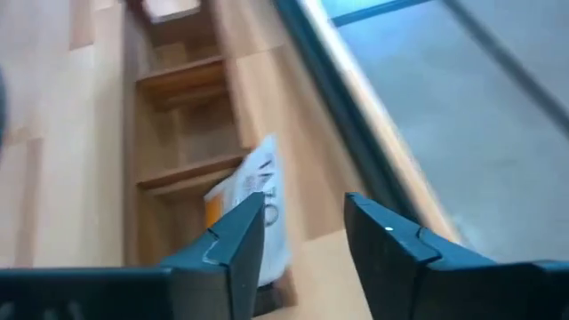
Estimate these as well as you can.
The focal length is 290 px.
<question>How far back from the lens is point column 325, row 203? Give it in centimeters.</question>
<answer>Approx. 19.6 cm.</answer>
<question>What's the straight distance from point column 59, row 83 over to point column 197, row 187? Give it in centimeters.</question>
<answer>Approx. 19.9 cm.</answer>
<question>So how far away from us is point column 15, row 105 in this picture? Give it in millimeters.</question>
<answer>Approx. 256 mm.</answer>
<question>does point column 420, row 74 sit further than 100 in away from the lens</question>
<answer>No.</answer>
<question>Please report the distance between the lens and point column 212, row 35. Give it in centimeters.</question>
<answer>Approx. 26.4 cm.</answer>
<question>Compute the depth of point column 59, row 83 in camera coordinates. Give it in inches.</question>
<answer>Approx. 10.4 in.</answer>
